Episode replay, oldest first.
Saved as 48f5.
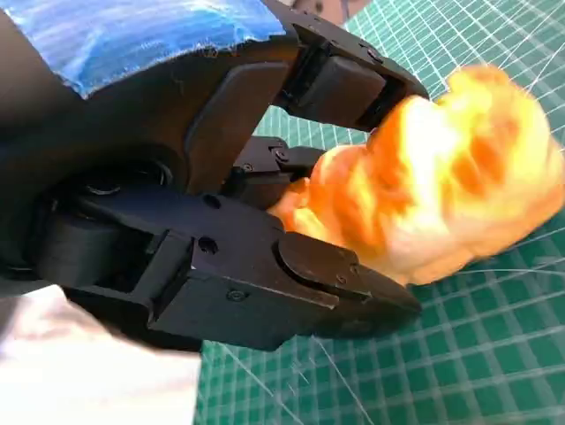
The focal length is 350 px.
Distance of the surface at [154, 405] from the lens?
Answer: Around 0.393 m.
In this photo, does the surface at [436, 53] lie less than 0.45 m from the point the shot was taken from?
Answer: Yes.
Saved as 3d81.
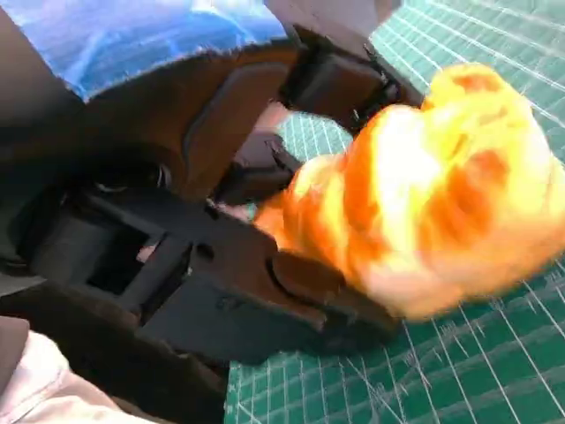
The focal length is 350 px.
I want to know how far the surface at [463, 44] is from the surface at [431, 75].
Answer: Around 0.021 m.
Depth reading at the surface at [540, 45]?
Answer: Around 0.142 m.
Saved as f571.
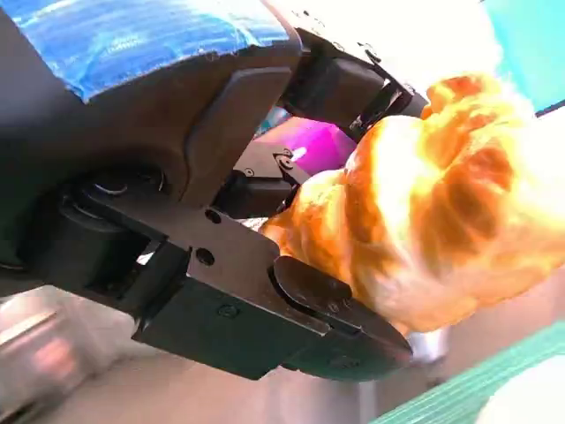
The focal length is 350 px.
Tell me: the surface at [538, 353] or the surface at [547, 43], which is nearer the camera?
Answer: The surface at [538, 353].
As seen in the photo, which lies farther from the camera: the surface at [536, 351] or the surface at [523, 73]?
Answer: The surface at [523, 73].
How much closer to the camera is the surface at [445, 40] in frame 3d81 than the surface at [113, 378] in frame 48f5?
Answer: 0.184 m.
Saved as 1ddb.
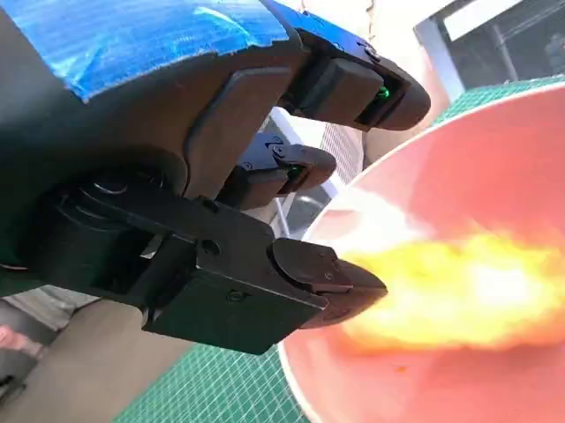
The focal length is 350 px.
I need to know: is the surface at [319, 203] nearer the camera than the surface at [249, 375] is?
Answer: No.
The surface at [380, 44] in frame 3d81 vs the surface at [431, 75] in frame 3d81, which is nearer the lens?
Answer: The surface at [431, 75] in frame 3d81.
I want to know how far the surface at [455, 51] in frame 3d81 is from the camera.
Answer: Around 0.187 m.
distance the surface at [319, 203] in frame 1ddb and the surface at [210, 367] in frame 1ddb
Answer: Around 1.078 m.
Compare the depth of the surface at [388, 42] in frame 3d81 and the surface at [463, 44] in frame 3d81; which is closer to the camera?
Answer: The surface at [463, 44] in frame 3d81.
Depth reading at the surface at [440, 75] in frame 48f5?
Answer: Around 0.190 m.
